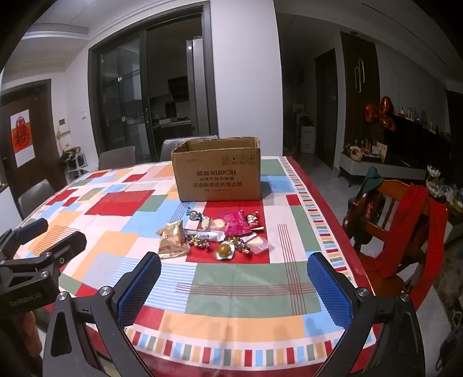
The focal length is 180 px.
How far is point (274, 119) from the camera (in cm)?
146.0
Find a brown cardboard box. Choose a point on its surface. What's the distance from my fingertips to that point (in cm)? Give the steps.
Where the fingertips would meet: at (235, 249), depth ≈ 12.9 cm
Brown cardboard box: at (219, 169), depth ≈ 44.9 cm
Ahead = object depth - fingertip depth = 44.9 - 12.9 = 32.0 cm
Right of the fingertips ≈ -3.8 cm
Down from the fingertips ≈ -11.3 cm
Straight-line distance = sqrt(ahead^2 + right^2 + down^2) = sqrt(32.0^2 + (-3.8)^2 + (-11.3)^2) = 34.1 cm
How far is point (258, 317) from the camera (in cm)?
21.1
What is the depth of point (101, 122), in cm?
159.6
